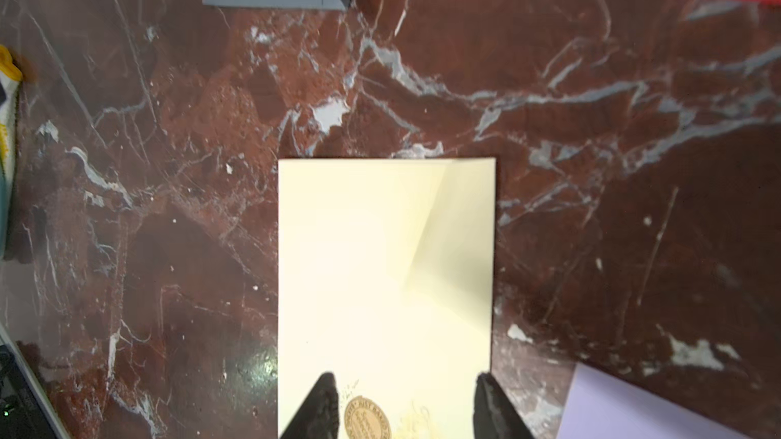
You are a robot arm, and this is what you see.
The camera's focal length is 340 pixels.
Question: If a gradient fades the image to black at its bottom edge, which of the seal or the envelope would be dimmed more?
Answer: The seal.

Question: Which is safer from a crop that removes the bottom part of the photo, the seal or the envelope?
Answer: The envelope.

